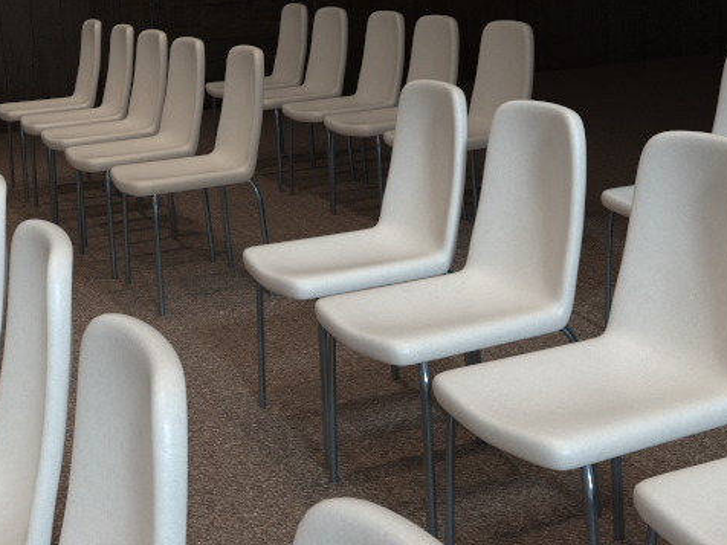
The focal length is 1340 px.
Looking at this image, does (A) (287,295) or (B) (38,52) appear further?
(B) (38,52)

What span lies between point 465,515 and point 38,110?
449cm

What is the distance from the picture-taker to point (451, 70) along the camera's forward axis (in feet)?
19.2

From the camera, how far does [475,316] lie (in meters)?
2.97

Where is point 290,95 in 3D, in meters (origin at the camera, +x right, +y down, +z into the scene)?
(-0.38, -0.94, 7.05)

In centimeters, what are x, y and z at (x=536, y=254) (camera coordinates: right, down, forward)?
(40, -4, 310)

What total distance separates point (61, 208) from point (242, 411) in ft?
10.7

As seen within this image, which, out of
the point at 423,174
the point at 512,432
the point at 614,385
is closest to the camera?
the point at 512,432

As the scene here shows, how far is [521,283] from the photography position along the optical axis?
10.2 feet

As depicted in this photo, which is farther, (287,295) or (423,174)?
(423,174)

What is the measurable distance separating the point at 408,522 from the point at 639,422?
1.36 m

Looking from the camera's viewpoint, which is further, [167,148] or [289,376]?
[167,148]

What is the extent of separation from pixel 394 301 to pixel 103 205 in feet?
12.9

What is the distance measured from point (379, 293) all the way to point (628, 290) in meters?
0.67

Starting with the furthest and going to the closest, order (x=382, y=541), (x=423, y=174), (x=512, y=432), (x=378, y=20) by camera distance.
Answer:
1. (x=378, y=20)
2. (x=423, y=174)
3. (x=512, y=432)
4. (x=382, y=541)

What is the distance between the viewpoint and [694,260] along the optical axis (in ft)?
8.46

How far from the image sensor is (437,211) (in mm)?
3579

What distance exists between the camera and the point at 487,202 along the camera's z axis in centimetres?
324

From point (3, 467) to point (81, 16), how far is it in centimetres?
778

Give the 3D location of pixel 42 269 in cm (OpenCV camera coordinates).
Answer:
(-50, -1, 211)

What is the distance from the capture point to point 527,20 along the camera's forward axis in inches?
436

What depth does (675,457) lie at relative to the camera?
10.9 feet

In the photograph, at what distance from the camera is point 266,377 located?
13.4 feet
